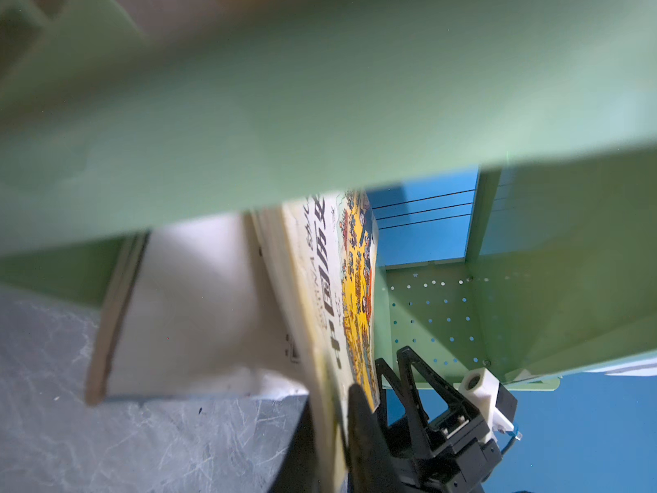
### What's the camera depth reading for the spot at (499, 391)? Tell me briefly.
It's roughly 284 mm from the lens.

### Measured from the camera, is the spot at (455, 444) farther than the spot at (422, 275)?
No.

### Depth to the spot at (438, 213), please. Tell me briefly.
I'd say 611 mm.

